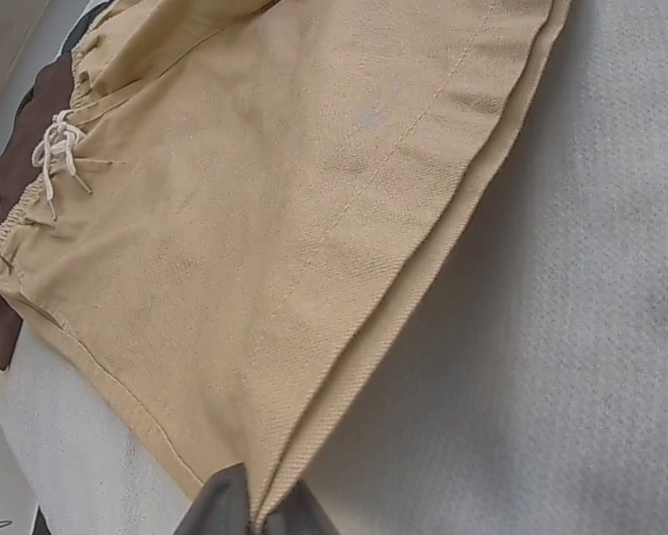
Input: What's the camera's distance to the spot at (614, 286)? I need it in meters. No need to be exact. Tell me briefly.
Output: Measured from the camera, the spot at (614, 286) is 0.10 meters away.
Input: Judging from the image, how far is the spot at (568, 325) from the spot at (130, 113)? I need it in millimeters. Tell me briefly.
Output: From the spot at (568, 325) to the spot at (130, 113) it is 326 millimeters.
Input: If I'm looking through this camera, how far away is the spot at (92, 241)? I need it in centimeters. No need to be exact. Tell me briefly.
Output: The spot at (92, 241) lies at roughly 28 centimeters from the camera.
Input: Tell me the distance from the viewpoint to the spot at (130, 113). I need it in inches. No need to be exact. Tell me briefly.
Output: The estimated depth of the spot at (130, 113) from the camera is 12 inches.
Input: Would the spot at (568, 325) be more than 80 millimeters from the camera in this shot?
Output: Yes
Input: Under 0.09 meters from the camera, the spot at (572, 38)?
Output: No
